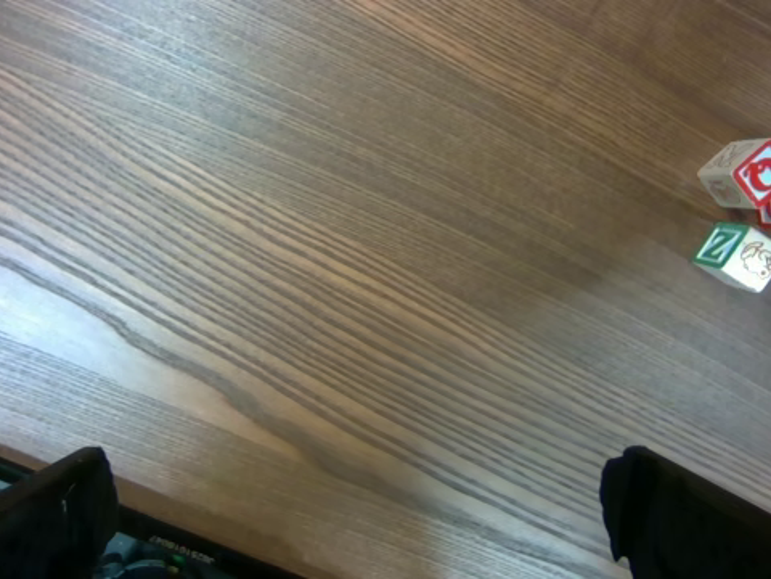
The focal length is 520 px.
I'm aiming for the pale wooden cube at 739,256: left or right from here?
Answer:
Right
How far forward along the gripper's axis does the pale wooden cube at 739,256 sit relative to the gripper's fingertips?
Answer:
0.21 meters
